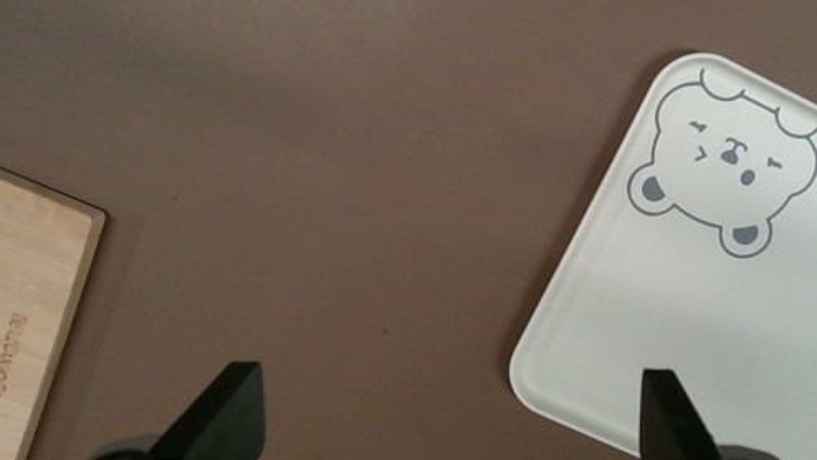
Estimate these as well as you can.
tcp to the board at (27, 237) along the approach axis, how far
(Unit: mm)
253mm
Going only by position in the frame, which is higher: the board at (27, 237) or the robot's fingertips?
the board at (27, 237)
